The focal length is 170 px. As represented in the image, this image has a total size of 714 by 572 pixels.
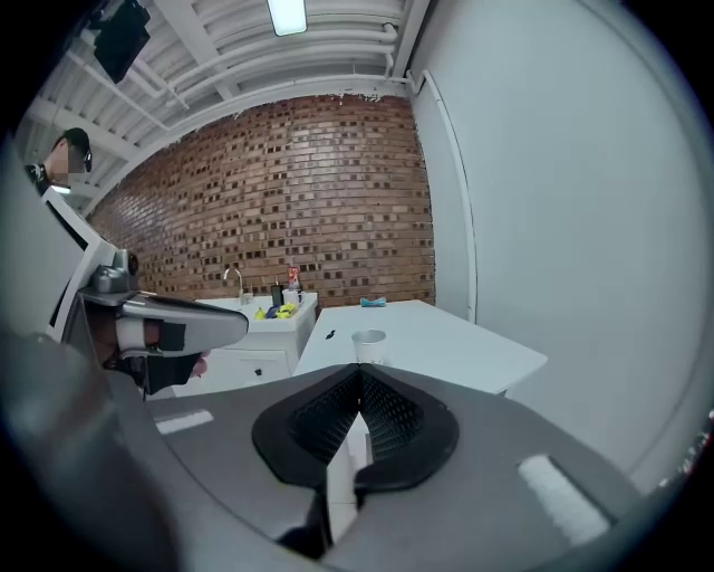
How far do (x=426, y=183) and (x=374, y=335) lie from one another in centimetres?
119.5

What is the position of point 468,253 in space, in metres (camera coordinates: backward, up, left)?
(-0.744, 0.148, -0.550)

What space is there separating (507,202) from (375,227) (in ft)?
2.483

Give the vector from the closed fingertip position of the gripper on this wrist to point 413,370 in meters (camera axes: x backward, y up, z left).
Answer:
(-0.232, -0.142, -0.131)

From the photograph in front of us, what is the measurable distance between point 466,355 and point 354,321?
458 millimetres

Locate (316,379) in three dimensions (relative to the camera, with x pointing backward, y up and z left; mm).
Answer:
(-78, -49, 21)

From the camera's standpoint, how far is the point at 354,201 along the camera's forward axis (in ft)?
3.481

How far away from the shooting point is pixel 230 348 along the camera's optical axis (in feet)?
2.082

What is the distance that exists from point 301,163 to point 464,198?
1.068m

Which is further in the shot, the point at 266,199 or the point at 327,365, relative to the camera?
the point at 266,199

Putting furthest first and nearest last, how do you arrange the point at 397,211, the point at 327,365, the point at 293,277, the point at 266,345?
the point at 397,211, the point at 293,277, the point at 266,345, the point at 327,365

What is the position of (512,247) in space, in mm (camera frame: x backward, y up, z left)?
(-502, 135, -595)

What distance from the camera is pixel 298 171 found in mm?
1019

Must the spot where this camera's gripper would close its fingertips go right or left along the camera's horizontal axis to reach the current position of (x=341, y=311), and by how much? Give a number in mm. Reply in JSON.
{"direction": "left", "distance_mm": 77}

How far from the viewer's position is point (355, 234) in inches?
42.58

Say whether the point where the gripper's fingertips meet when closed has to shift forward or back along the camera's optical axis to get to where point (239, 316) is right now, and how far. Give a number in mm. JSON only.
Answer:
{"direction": "forward", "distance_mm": 23}

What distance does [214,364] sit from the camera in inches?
25.27

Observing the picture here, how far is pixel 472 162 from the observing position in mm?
613

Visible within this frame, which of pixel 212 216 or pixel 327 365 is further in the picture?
pixel 212 216

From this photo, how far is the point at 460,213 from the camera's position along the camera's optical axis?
798mm

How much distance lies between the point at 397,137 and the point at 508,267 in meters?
1.193

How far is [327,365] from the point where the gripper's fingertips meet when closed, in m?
0.319

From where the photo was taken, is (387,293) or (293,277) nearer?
(293,277)

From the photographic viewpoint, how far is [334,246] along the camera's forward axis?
1.082m

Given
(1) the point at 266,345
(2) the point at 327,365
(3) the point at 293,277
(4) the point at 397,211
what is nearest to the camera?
(2) the point at 327,365

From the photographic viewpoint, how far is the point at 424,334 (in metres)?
0.521

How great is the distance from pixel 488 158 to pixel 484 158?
0.075 feet
